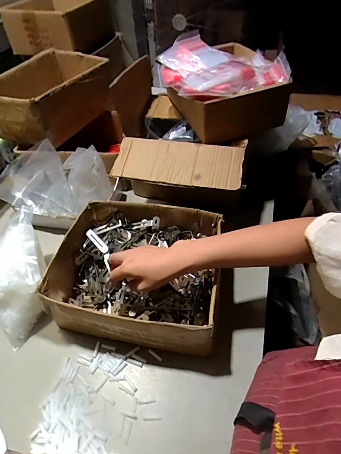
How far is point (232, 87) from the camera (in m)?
0.629
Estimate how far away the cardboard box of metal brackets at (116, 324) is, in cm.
58.4
